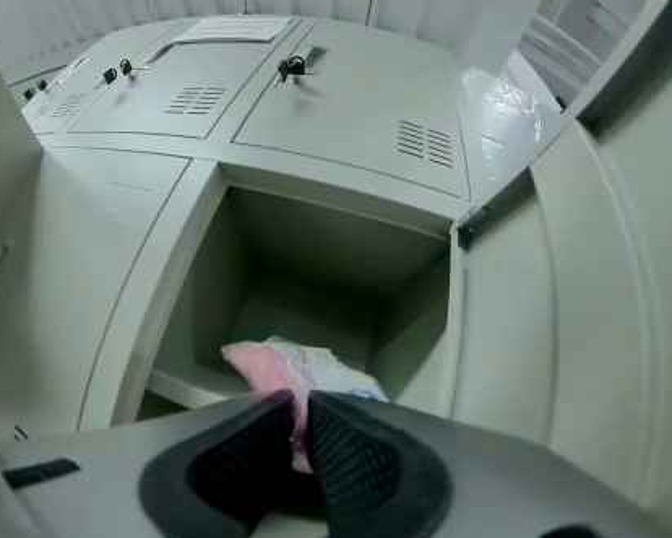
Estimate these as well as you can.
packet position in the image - [294, 368]
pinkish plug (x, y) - not in view
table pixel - table not visible
